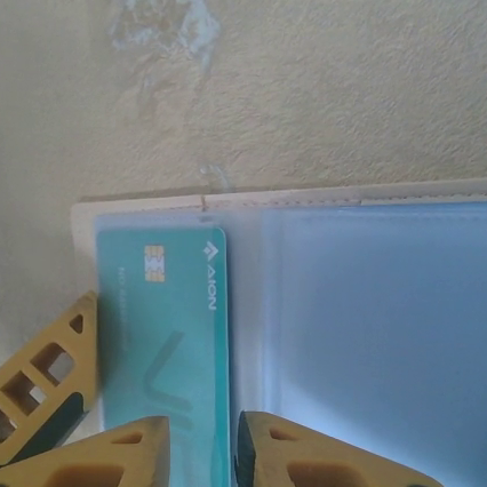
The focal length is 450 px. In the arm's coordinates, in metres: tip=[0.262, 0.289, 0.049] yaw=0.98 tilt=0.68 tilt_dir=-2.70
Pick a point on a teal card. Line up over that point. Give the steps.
Teal card: at (184, 332)
Going straight down, the gripper lands at: (277, 384)
Error right in the image ≈ -0.027 m
Error up in the image ≈ 0.010 m
Image right, in the arm's axes = (cos(yaw), sin(yaw)) = (cos(0.98), sin(0.98)) = (0.557, 0.830)
Image up, in the arm's axes = (-sin(yaw), cos(yaw)) = (-0.830, 0.557)
Move = error right × image right + error up × image up = -0.027 × (0.557, 0.830) + 0.010 × (-0.830, 0.557) = (-0.023, -0.017) m
Goal = tip + move = (0.262, 0.289) + (-0.023, -0.017) = (0.239, 0.272) m
Length of the move = √((-0.023)² + (-0.017)²) = 0.029 m
Lined up before the move (within 0.02 m)? 0.029 ≥ 0.02, so no
